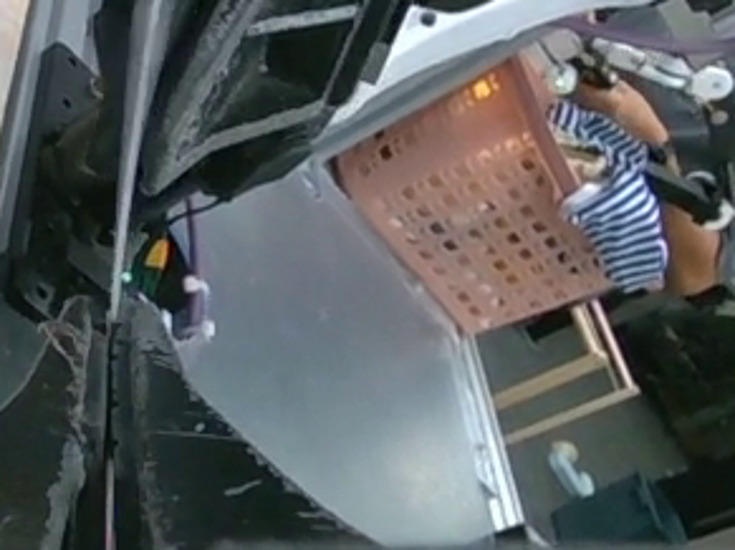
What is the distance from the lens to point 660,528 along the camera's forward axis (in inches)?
166.32

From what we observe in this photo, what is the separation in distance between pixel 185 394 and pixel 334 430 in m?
0.59

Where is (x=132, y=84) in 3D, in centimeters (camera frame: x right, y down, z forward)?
(-3.9, -3.1, 17.6)

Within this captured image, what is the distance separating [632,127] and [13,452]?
0.96 meters

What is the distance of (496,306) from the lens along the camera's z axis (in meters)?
1.04

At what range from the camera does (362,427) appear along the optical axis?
73.7 cm

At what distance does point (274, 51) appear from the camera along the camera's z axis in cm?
23.5

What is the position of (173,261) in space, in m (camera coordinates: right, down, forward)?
(-0.108, -0.007, 0.602)

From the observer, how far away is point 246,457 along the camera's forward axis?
9.3 centimetres

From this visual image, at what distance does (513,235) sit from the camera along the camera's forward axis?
973 mm

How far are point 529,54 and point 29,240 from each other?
0.55 m

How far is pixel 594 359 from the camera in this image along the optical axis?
3370 mm

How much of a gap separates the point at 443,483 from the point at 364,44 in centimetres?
61.9

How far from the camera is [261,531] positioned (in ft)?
0.26

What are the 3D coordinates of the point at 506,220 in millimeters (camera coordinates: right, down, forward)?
(110, -47, 960)

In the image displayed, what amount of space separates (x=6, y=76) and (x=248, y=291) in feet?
0.69

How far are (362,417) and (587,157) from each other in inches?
12.69

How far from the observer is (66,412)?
0.10 metres
